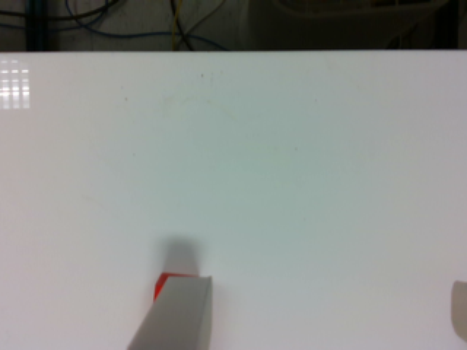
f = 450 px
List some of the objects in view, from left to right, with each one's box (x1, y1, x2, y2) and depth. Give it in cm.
black cable: [0, 0, 120, 20]; 128.7 cm
blue cable: [0, 0, 229, 51]; 129.2 cm

